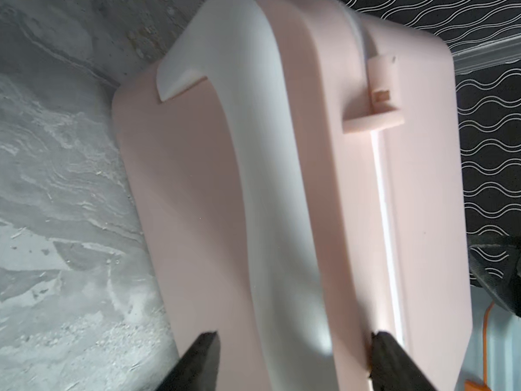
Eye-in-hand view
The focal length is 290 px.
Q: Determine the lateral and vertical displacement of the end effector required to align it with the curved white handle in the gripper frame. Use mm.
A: 23 millimeters to the left, 82 millimeters up.
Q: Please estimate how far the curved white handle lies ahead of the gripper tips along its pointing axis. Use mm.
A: About 39 millimeters.
